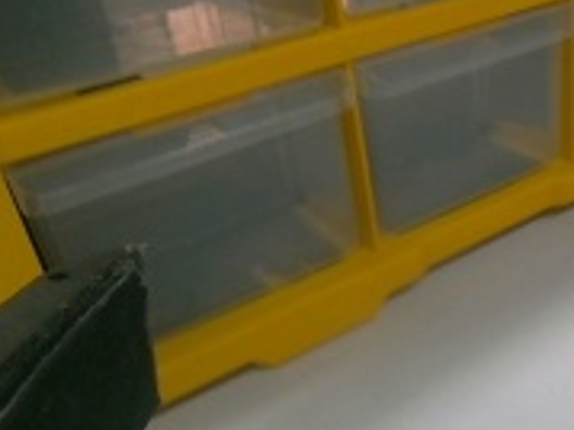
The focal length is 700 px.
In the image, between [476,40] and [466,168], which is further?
[466,168]

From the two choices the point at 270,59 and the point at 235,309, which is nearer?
the point at 270,59

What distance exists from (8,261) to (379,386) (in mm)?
128

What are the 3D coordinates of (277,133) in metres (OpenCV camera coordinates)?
(-0.003, -0.028, 0.245)

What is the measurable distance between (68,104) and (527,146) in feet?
0.677

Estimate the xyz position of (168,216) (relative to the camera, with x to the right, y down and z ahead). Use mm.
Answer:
(-40, 1, 248)

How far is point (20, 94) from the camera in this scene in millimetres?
217

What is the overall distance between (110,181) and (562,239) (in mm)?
204

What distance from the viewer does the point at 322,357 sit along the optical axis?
271mm

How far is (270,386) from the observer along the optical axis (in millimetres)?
262

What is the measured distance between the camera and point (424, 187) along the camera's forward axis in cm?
29.8

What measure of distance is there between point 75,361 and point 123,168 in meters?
0.154

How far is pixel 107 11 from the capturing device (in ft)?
0.727

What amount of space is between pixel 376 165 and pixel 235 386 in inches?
4.04

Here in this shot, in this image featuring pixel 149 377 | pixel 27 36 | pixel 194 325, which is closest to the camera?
pixel 149 377

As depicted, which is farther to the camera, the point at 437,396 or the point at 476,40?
the point at 476,40

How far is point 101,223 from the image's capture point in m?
0.238

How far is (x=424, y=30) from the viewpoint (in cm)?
26.4

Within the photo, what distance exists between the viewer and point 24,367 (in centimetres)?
7.2

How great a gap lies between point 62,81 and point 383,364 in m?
0.146

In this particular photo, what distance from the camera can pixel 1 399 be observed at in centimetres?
6.8

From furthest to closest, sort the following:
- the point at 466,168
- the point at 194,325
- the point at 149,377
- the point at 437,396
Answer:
1. the point at 466,168
2. the point at 194,325
3. the point at 437,396
4. the point at 149,377

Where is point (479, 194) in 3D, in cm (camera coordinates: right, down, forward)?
(8.9, -1.0, 31.4)
